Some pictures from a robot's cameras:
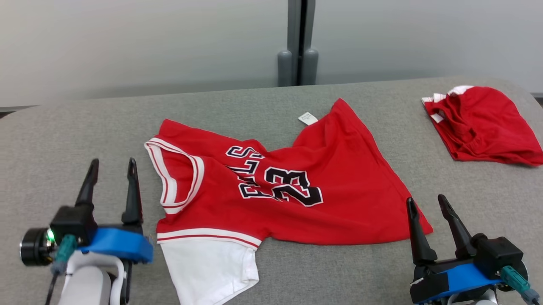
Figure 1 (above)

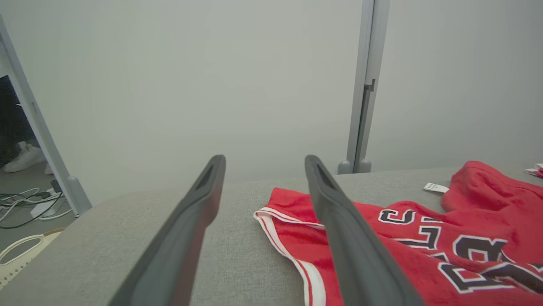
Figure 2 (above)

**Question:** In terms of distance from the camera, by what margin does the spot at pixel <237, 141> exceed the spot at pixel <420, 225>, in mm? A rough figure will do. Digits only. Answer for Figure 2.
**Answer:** 462

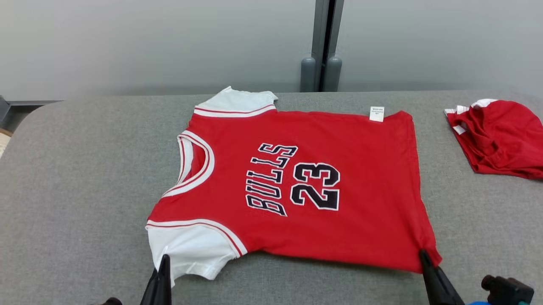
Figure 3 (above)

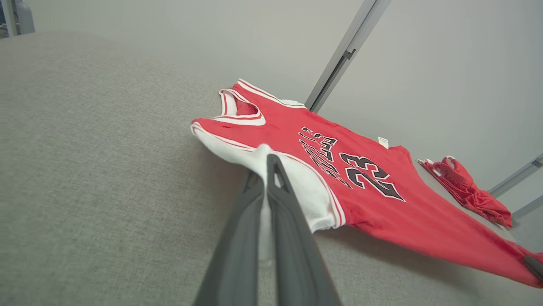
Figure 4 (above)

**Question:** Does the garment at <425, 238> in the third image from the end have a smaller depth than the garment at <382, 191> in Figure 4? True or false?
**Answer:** true

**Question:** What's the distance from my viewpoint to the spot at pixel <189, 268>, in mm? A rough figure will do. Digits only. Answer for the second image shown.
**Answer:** 63

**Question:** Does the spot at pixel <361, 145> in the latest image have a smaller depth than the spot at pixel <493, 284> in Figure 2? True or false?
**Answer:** false

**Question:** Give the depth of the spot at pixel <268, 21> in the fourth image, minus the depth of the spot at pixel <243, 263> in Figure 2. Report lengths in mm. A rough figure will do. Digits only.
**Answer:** 387

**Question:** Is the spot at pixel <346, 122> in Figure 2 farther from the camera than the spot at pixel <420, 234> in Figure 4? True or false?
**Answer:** true

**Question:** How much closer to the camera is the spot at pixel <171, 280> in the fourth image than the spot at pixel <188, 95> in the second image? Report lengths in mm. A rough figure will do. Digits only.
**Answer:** 470

